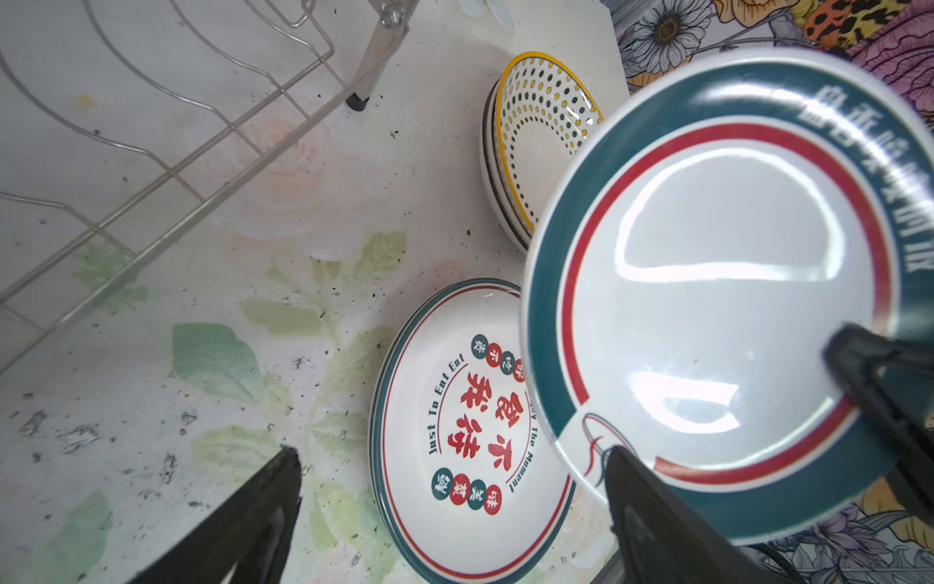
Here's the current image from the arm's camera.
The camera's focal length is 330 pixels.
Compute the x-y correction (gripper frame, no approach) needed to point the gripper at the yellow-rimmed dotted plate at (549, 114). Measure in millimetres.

Translate 100 millimeters right and 80 millimeters up.

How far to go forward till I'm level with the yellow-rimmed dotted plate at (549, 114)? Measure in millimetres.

328 millimeters or so.

